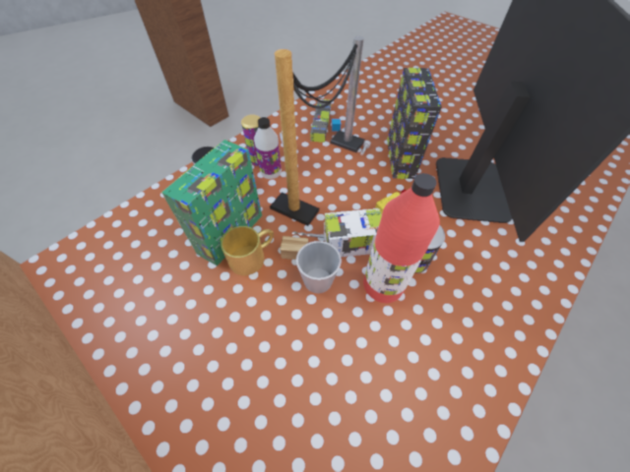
Between the bottle at <268, 149> and the surface at <214, 192>, the one closer to the camera is the surface at <214, 192>.
The distance between the lens and the box at <412, 122> is 72 cm.
The surface at <500, 150> has a depth from the camera of 70 cm.
Depth-wise, of the block at <291, 247> and the surface at <15, 234>, the nearer is the block at <291, 247>.
The surface at <204, 240> lies at roughly 62 cm from the camera.
The surface at <108, 119> sits 203 cm from the camera.
From where the picture was taken, the surface at <375, 218> is about 69 cm away.
From where the picture was taken, the surface at <234, 279> is about 69 cm away.
